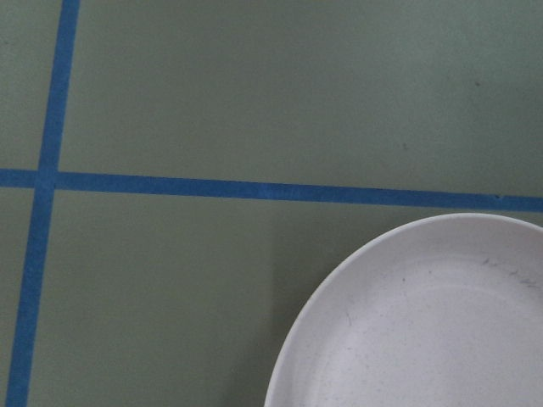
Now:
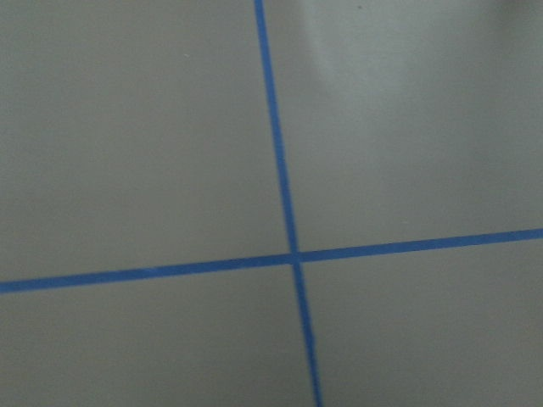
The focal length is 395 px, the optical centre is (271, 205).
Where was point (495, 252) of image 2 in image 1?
out of view
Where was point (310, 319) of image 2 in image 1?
out of view
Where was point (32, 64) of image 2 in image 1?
out of view
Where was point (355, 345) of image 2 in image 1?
out of view
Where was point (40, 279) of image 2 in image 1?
[352, 191]
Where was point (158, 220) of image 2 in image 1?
[507, 132]
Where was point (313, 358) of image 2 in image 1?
out of view
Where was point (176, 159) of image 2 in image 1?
[525, 49]
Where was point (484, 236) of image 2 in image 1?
out of view
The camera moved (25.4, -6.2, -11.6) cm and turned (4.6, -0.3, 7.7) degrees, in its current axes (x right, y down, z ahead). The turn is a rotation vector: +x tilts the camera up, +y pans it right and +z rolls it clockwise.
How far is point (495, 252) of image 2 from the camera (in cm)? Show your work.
Same point in image 1: out of view, so can't triangulate
Depth by eye ≈ 39.5 cm
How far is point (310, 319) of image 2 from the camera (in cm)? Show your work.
Same point in image 1: out of view, so can't triangulate
Depth by eye ≈ 36.2 cm
